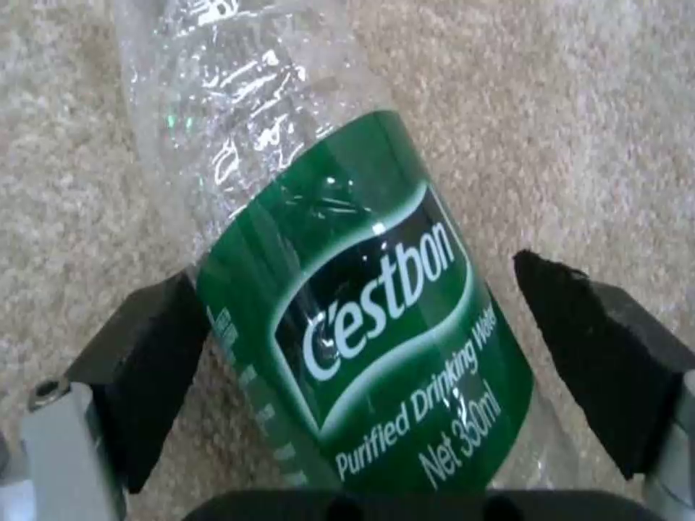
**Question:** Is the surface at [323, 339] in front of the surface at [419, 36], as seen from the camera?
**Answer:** Yes.

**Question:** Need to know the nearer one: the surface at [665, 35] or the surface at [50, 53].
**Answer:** The surface at [50, 53].

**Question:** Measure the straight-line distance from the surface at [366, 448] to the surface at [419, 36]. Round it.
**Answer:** 11 cm.

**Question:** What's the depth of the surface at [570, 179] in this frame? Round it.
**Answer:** 13 cm.

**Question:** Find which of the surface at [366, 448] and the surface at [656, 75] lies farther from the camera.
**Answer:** The surface at [656, 75].

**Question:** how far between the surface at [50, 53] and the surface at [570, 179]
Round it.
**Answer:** 17 cm.

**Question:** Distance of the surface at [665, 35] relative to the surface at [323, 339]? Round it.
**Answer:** 18 cm.

